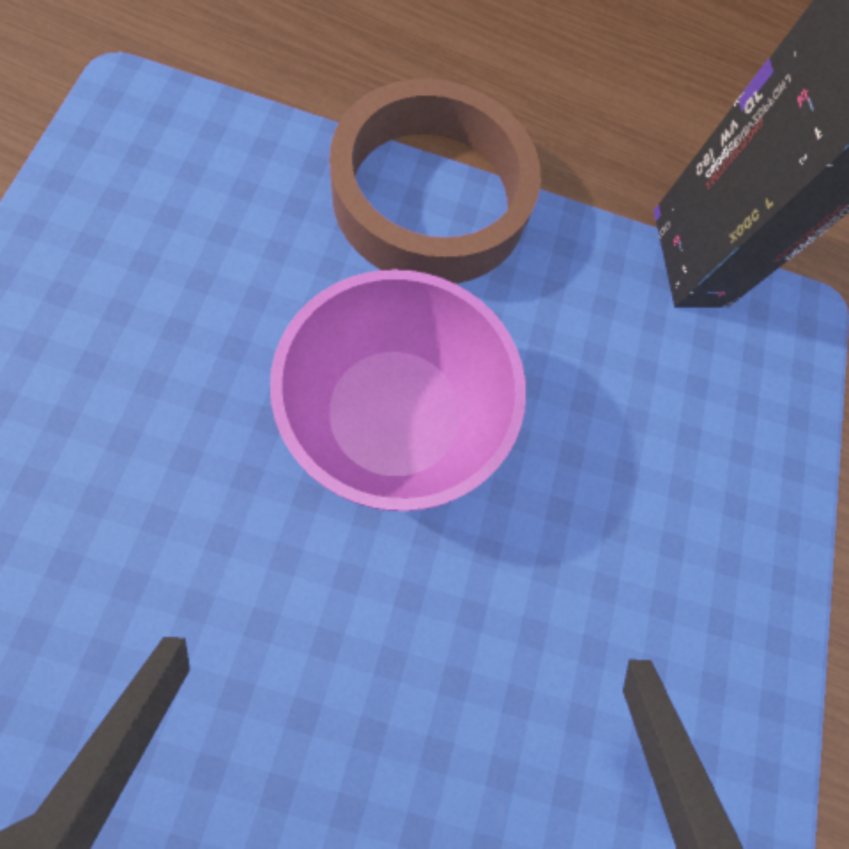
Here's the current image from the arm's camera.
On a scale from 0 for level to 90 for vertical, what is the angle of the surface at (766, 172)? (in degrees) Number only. 90
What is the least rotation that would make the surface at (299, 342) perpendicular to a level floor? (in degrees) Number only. 13
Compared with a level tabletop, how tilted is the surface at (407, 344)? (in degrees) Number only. 51
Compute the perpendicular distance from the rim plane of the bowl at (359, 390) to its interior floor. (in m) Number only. 0.035
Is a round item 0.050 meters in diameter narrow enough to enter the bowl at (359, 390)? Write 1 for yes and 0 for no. 1
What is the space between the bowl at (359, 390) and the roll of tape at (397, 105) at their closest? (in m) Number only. 0.022
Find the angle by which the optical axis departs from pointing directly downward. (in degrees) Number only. 18
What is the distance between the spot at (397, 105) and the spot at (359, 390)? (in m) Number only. 0.137
